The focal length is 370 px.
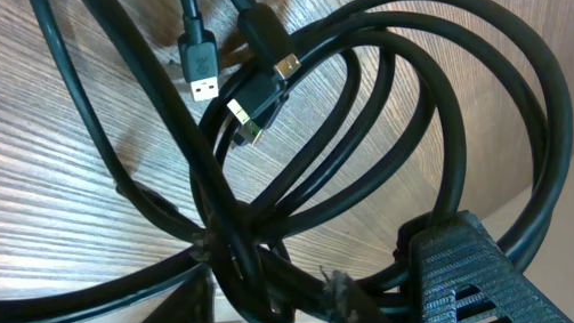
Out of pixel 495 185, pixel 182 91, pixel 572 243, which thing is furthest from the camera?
pixel 572 243

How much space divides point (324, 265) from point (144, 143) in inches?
14.72

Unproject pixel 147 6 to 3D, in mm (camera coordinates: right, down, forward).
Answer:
(-57, -63, 148)

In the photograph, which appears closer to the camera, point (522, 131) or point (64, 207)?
point (64, 207)

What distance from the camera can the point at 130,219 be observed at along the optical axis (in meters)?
0.243

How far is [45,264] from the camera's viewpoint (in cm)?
23.4

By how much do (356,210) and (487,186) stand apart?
1.079ft

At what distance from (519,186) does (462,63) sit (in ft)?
1.879

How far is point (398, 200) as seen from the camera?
0.467 meters

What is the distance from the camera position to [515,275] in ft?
0.282

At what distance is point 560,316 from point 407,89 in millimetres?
228

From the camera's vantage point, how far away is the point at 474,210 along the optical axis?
713 millimetres

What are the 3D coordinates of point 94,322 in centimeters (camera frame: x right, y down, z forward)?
(-17.2, 14.3, 32.3)

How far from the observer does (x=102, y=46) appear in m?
0.151

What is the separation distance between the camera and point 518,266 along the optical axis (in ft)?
0.313

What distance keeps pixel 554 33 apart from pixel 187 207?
1.156 ft

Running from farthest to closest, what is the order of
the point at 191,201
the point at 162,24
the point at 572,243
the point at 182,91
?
the point at 572,243
the point at 191,201
the point at 182,91
the point at 162,24

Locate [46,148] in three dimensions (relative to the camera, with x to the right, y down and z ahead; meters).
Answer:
(-0.116, -0.006, 0.174)

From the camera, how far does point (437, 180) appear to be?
481 millimetres

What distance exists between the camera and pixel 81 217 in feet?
0.720

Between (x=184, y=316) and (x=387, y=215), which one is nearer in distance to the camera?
(x=184, y=316)

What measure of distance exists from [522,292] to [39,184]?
209mm
